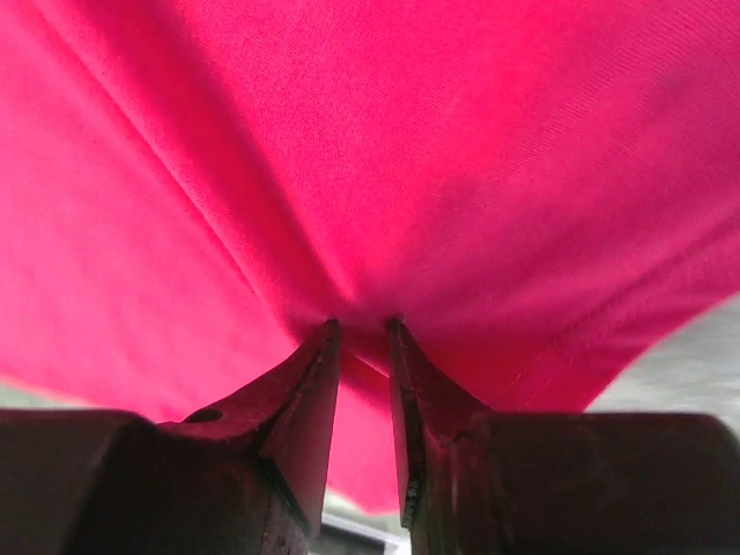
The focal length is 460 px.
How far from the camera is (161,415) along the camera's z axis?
22.5cm

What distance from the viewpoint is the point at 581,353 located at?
5.38 inches

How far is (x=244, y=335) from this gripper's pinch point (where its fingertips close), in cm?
4.9

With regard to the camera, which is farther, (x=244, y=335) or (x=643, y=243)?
(x=244, y=335)

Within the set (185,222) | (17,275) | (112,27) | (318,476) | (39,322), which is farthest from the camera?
(39,322)

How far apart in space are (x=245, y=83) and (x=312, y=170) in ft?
0.081

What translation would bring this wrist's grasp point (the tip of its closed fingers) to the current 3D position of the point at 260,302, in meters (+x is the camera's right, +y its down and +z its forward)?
(-0.034, -0.009, 0.002)

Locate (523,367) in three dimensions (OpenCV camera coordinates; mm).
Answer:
(47, 30, 147)

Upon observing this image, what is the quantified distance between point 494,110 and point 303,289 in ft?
0.250

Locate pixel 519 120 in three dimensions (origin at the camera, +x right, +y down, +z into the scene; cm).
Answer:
(3.0, -3.3, 9.8)

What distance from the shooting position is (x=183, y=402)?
0.213m

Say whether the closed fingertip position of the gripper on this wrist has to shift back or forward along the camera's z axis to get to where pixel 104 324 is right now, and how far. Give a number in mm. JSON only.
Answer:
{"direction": "forward", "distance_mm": 33}

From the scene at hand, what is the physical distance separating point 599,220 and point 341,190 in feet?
0.206

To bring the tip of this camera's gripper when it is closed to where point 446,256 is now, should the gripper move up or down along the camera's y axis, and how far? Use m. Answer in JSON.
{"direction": "up", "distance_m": 0.024}

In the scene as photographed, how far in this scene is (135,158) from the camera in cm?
12.4

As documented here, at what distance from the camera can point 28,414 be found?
34 millimetres

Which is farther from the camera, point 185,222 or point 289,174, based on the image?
point 185,222

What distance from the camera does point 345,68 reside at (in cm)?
9.4

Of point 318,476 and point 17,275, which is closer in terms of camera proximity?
point 318,476

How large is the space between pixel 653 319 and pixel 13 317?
0.237 meters

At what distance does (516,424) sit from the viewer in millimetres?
33

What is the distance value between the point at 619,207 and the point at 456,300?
5.0cm

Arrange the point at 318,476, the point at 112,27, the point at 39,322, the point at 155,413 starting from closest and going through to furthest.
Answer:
the point at 112,27, the point at 318,476, the point at 39,322, the point at 155,413

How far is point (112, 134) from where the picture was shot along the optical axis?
119 millimetres

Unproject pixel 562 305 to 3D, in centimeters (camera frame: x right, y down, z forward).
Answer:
(5.1, 0.9, 12.7)

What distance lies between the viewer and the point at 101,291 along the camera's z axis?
16.8 cm

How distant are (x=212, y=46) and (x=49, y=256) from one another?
10.9 cm
